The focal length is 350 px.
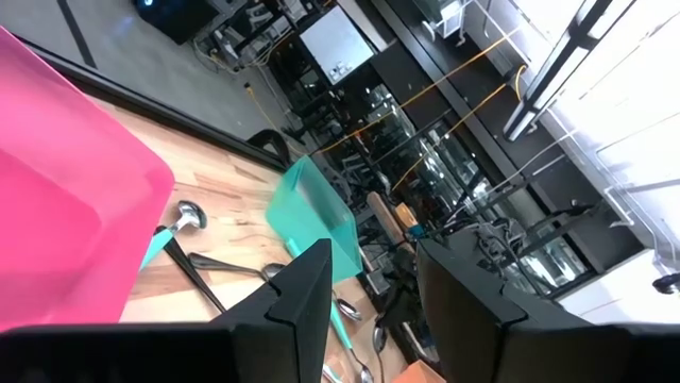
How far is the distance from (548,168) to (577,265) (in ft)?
4.164

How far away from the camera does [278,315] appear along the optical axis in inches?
2.40

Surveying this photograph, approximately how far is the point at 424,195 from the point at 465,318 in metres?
4.602

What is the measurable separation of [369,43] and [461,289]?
16.764 feet

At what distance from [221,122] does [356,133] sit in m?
1.864

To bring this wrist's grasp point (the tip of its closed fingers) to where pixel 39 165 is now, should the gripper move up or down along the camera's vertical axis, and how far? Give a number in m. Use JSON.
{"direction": "up", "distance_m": 0.041}

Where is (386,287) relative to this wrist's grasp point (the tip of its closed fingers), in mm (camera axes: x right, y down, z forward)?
(90, 199, 699)

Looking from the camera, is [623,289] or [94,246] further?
[623,289]

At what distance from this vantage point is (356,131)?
14.216 ft

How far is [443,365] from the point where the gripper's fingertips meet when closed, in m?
0.037

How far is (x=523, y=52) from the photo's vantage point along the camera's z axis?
13.190 ft

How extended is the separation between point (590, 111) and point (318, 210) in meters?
4.160

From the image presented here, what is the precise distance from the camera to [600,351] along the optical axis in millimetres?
40

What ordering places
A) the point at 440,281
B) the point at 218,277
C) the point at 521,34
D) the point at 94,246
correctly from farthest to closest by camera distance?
the point at 521,34 > the point at 218,277 > the point at 94,246 > the point at 440,281

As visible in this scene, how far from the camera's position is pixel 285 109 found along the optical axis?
196.42 inches

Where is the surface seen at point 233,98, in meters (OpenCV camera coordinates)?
(-1.151, -1.004, 3.582)

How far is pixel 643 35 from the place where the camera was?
2738mm

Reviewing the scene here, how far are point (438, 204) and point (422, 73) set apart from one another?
178.5cm

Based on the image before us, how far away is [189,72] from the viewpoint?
2.975 m

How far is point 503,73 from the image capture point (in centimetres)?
456.0

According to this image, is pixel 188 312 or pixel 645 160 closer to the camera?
pixel 188 312

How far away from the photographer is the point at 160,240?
0.309 meters

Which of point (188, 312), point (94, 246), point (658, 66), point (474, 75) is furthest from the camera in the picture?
point (474, 75)

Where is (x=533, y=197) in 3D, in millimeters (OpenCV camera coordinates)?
(2510, 34, 4515)

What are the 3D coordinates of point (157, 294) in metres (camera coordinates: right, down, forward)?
(-0.151, 0.081, 0.278)

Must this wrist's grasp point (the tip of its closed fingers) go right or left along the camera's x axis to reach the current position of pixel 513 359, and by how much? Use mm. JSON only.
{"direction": "right", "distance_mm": 18}

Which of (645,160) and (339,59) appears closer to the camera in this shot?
(645,160)
